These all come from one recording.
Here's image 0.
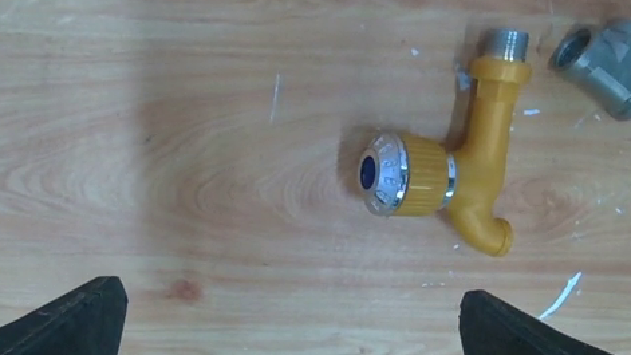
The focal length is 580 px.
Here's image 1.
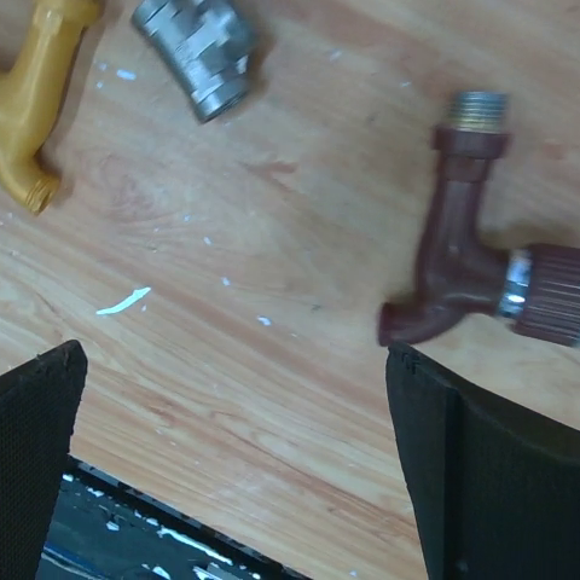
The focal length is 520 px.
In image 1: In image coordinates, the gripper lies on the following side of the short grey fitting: right.
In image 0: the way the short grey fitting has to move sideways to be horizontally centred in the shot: left.
